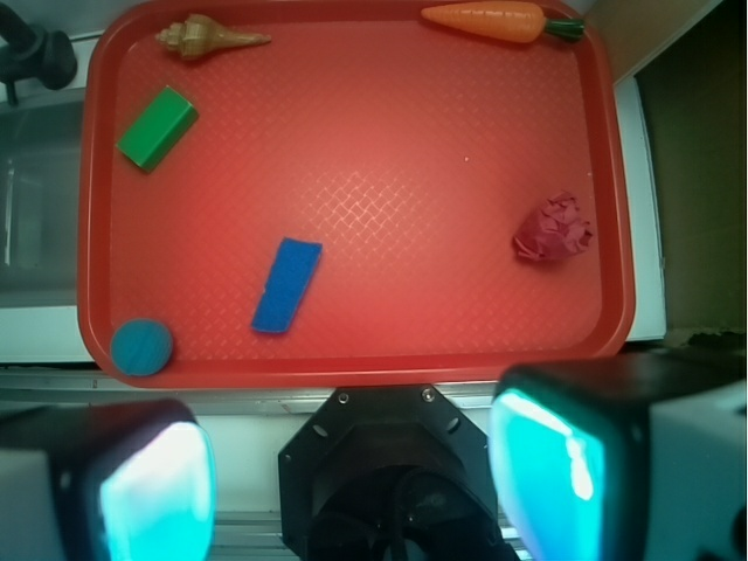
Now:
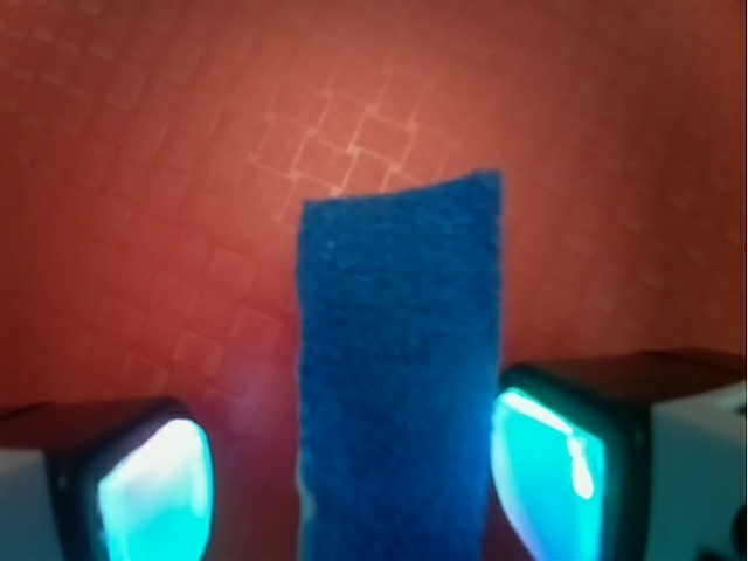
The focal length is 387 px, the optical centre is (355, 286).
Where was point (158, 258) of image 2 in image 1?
[249, 235]
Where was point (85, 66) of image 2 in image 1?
[247, 181]
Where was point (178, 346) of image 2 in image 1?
[245, 257]
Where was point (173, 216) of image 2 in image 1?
[256, 227]
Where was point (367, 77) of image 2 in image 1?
[313, 212]
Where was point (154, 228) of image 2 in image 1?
[251, 228]
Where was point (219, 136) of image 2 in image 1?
[274, 212]
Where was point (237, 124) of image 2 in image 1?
[279, 211]
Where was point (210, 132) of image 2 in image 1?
[272, 211]
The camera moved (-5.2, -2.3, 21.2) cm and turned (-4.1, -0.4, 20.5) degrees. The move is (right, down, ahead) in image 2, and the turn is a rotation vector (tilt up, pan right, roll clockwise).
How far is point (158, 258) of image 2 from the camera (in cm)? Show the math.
In image 1: (249, 235)
Lens distortion: small
Corrected for the turn = (249, 235) rotated by (4.1, 0.4, -20.5) degrees = (235, 248)
Disparity in x = 235 − 158 = 77 px
Pixels from centre = 235 − 355 = -120 px
Depth = (focal length × move right − pixels from centre × move ahead) ÷ disparity = (387 × (-5.2) − (-120) × 21.2) ÷ 77 = (-2012.4 − (-2544)) ÷ 77 = 531.6 ÷ 77 = 6.9 cm
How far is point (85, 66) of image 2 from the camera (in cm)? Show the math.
In image 1: (247, 181)
Lens distortion: too large to triangulate
Estimated depth ≈ 6.9 cm
